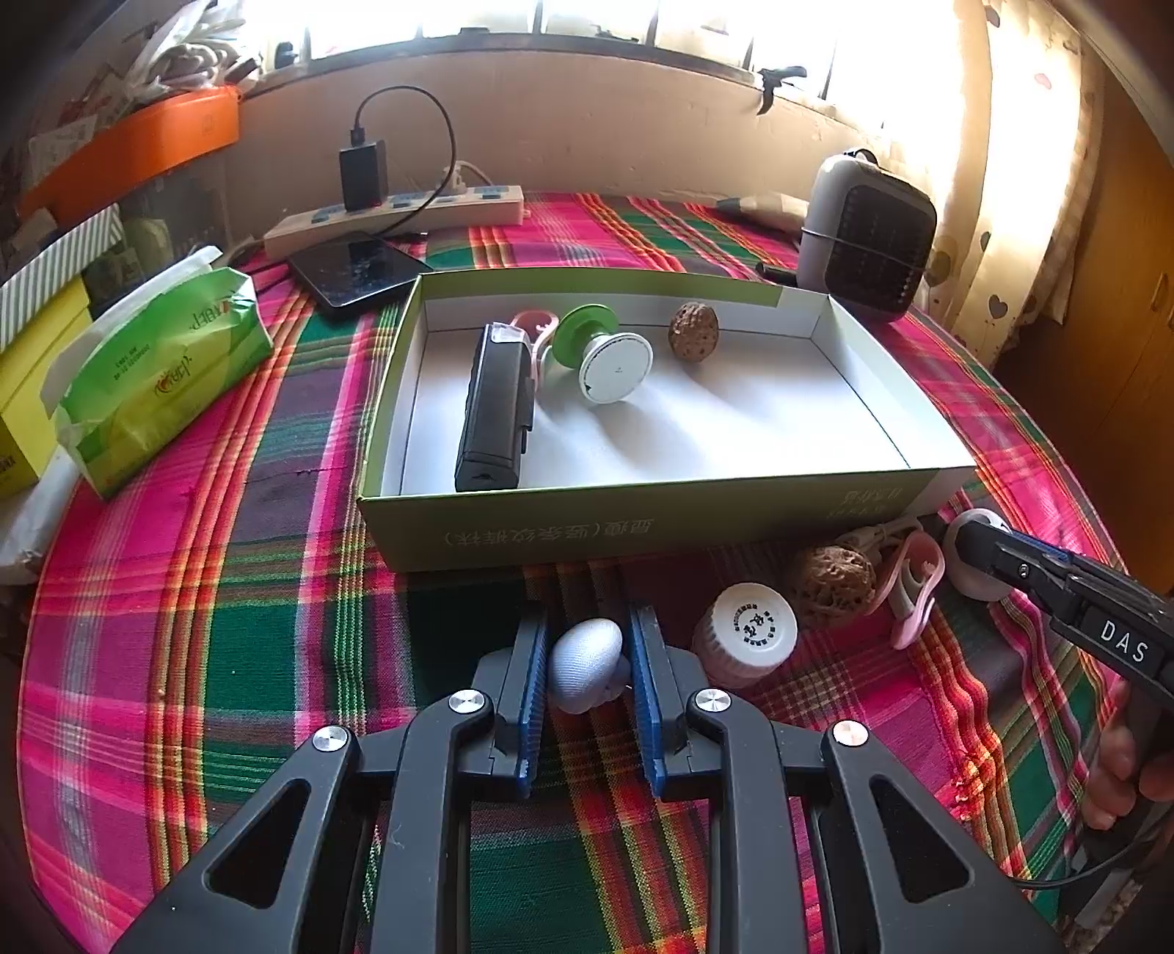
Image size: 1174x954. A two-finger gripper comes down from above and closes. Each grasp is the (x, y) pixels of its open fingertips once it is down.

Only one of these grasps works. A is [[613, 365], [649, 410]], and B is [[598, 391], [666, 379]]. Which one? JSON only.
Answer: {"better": "A", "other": "finger_hits_object"}

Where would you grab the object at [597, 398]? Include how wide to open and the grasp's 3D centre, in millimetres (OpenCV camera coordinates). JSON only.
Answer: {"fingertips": [[555, 405], [662, 377]], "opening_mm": 53, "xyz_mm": [11, -46, 187]}

